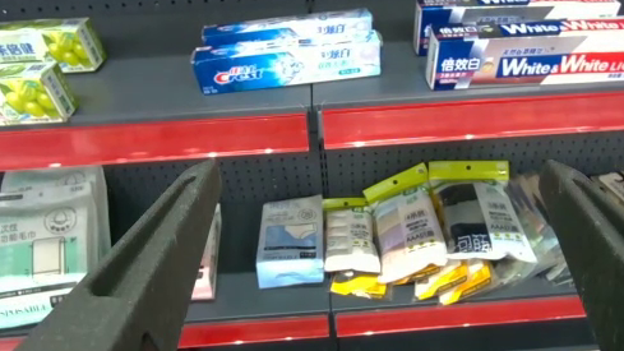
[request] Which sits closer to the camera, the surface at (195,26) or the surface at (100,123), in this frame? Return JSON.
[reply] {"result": "surface at (100,123)"}
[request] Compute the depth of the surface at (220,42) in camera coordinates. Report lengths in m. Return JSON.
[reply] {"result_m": 0.494}
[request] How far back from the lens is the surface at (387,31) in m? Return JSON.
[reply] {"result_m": 0.570}
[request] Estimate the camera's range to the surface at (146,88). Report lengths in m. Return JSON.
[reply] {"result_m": 0.488}
